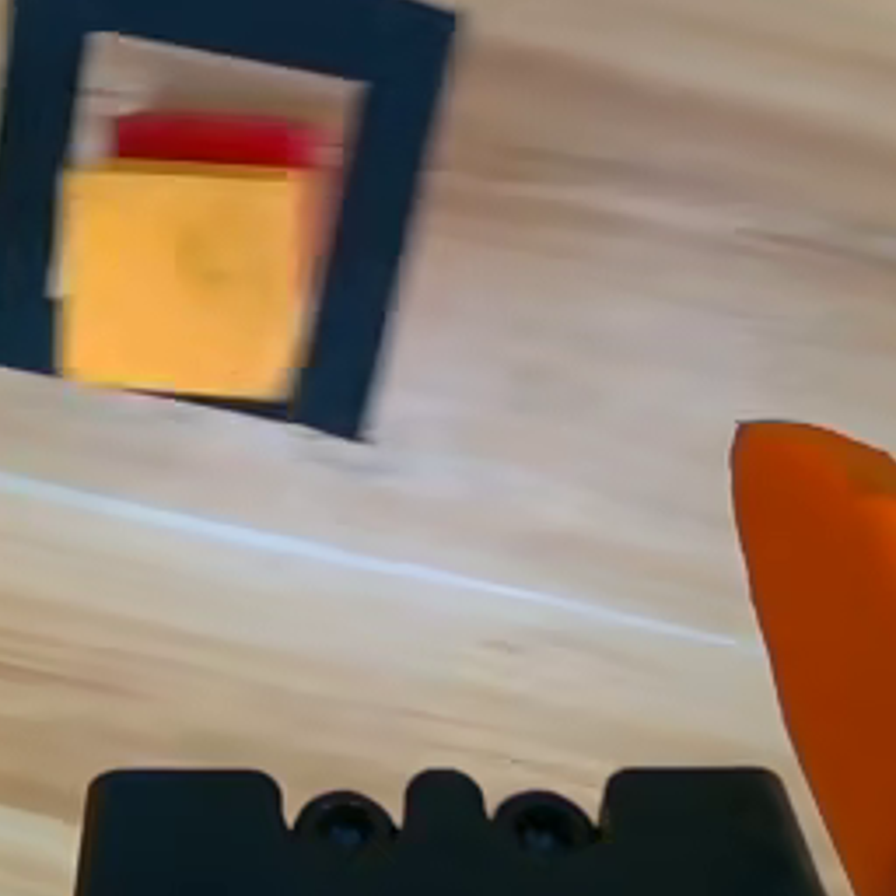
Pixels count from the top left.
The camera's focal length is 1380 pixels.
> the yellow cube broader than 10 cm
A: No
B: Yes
A
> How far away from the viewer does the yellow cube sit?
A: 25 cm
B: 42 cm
A
